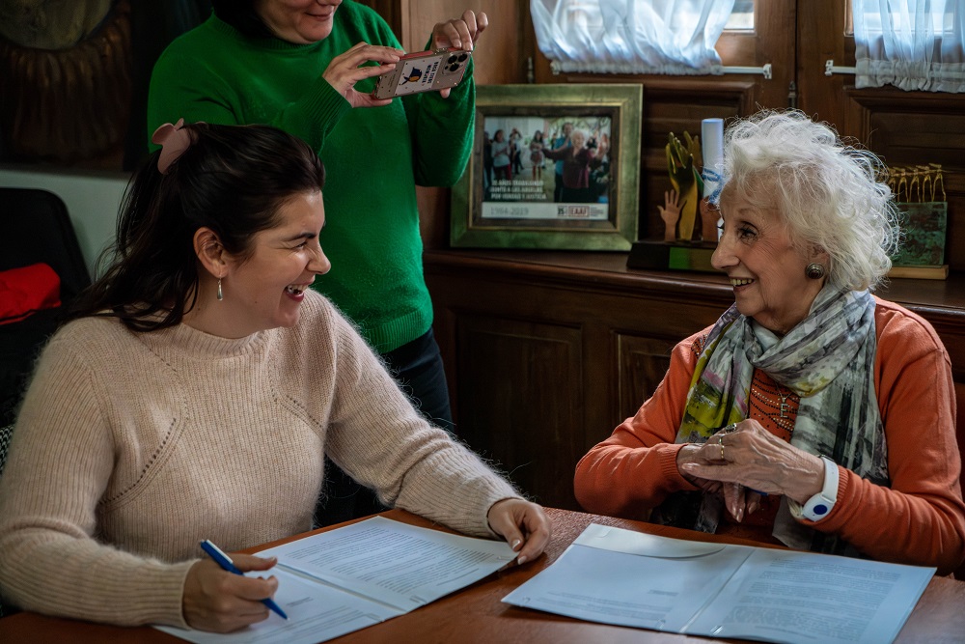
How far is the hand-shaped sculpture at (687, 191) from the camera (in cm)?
269.1
